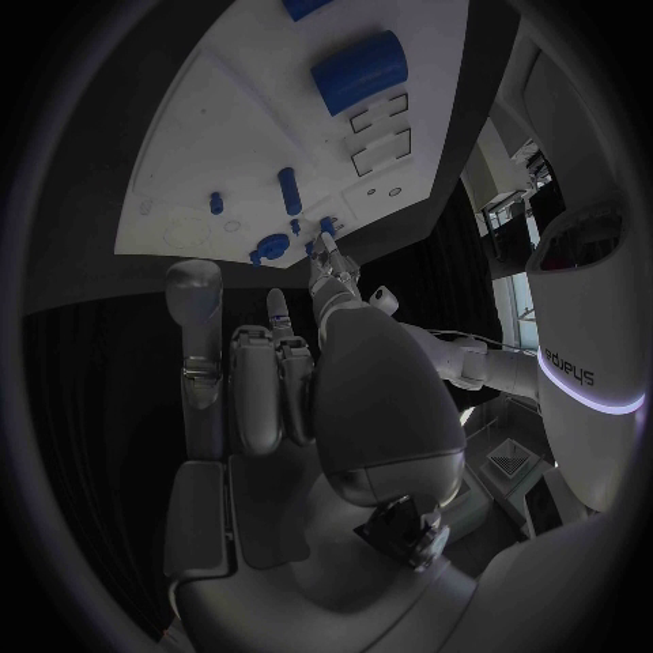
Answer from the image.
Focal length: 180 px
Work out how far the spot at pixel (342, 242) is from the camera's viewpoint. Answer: About 449 mm
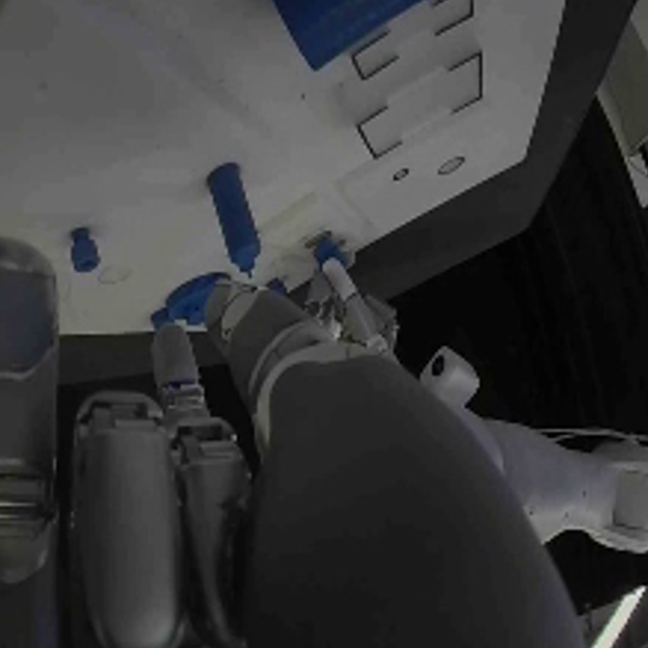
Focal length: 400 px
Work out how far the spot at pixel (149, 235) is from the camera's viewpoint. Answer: About 202 mm
